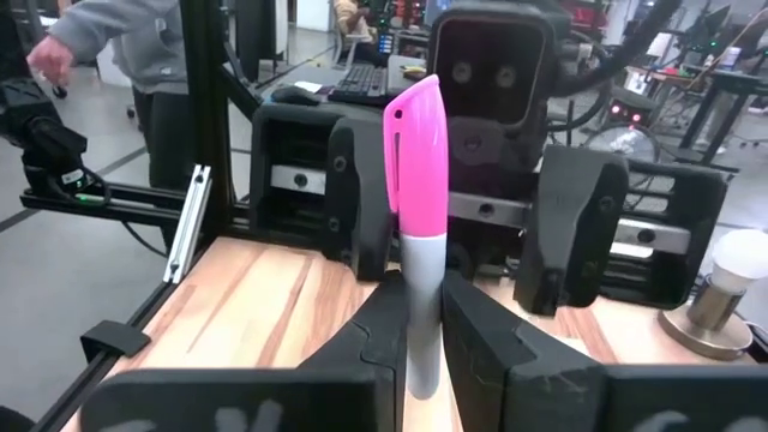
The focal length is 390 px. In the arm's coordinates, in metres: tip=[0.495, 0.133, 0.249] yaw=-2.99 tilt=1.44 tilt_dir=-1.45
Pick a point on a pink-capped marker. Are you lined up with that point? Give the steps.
Pink-capped marker: pixel (418, 180)
Spot straight below the gripper: (423, 284)
Error right in the image: about -0.008 m
Error up in the image: about -0.001 m
Image right, in the arm's axes = (cos(yaw), sin(yaw)) = (cos(-2.99), sin(-2.99)) = (-0.989, -0.151)
Image up, in the arm's axes = (-sin(yaw), cos(yaw)) = (0.151, -0.989)
Move = error right * image right + error up * image up = -0.008 * (-0.989, -0.151) + (-0.001) * (0.151, -0.989) = (0.008, 0.002) m
Target = tip + move = (0.495, 0.133) + (0.008, 0.002) = (0.503, 0.135) m
Distance to move = sqrt(0.008^2 + 0.002^2) = 0.008 m
Lined up (within 0.02 m)? 0.008 < 0.02, so yes
